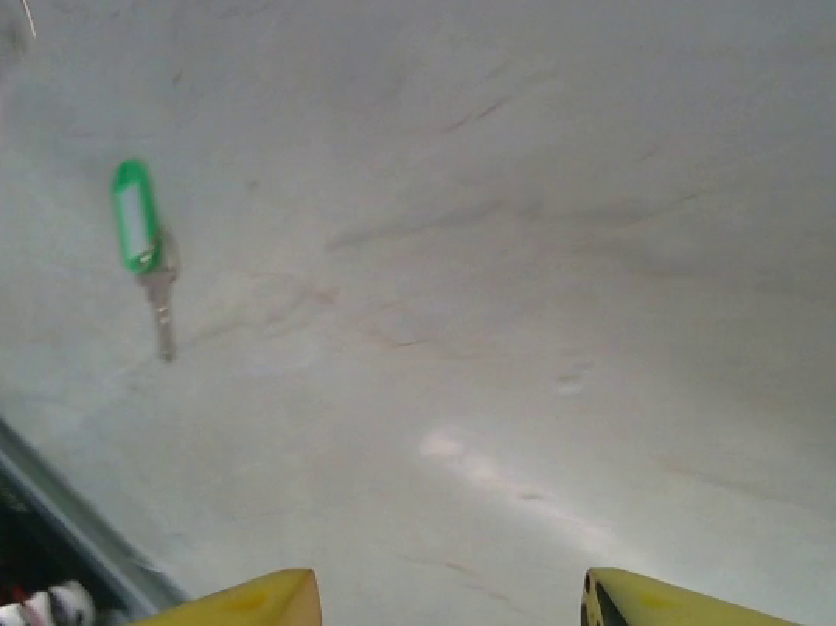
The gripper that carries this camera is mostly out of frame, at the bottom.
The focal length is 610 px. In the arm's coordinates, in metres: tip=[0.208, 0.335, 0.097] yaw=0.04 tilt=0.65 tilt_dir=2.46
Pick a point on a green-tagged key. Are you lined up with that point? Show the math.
Green-tagged key: pixel (140, 232)
Spot straight below the gripper: (599, 485)
Error right in the image ≈ -0.194 m
Error up in the image ≈ 0.087 m
Image right, in the arm's axes = (cos(yaw), sin(yaw)) = (cos(0.04), sin(0.04)) = (0.999, 0.040)
Image up, in the arm's axes = (-sin(yaw), cos(yaw)) = (-0.040, 0.999)
Move = error right · image right + error up · image up = -0.194 · (0.999, 0.040) + 0.087 · (-0.040, 0.999) = (-0.197, 0.079) m
New position = tip + move = (0.208, 0.335) + (-0.197, 0.079) = (0.011, 0.414) m
Distance to move = √((-0.197)² + 0.079²) = 0.212 m
Lined up (within 0.02 m)? 0.212 ≥ 0.02, so no
